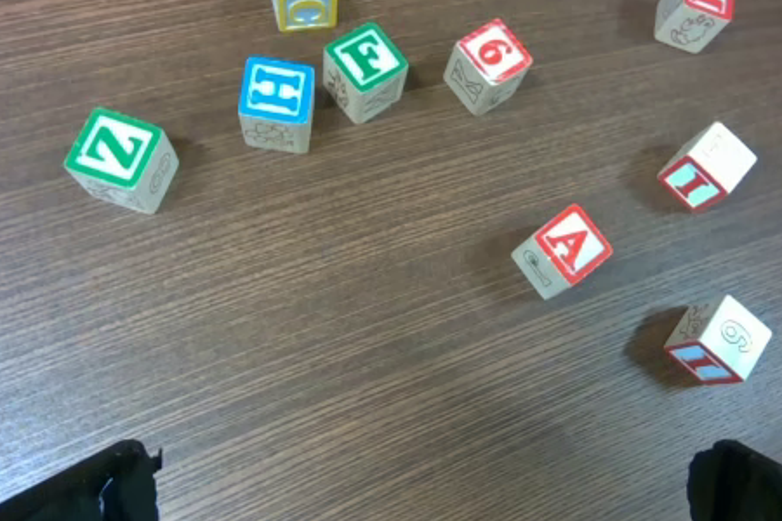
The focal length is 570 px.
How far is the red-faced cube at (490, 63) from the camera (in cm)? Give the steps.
Physical size ≈ 3.9 cm
Edges: (454, 93), (516, 42)
Size in the image = sqrt((516 - 454)^2 + (93 - 42)^2) = 80 px
Distance from the camera = focal length * physical size / size in the image = 570 * 3.9 / 80 = 27.8 cm
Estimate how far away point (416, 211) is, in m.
0.28
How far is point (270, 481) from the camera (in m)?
0.23
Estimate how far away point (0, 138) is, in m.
0.25
